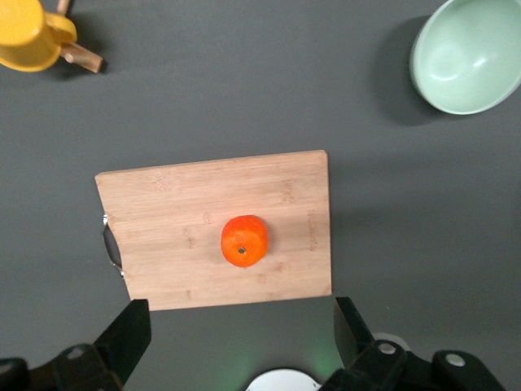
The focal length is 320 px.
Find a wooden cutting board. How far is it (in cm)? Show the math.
Pixel: (168, 212)
Endpoints: (117, 242), (329, 222)
Size in the image = √((329 - 117)² + (242 - 222)²) = 213 px
Physical size ≈ 32.7 cm
Depth = focal length × physical size / size in the image = 320 × 32.7 / 213 = 49.1 cm
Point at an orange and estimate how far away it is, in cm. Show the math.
Pixel: (245, 234)
Endpoints: (244, 215), (244, 266)
Size in the image = 266 - 215 = 51 px
Physical size ≈ 7.3 cm
Depth = focal length × physical size / size in the image = 320 × 7.3 / 51 = 45.8 cm
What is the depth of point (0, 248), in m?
0.497
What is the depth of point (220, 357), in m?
0.576
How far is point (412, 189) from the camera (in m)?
0.471
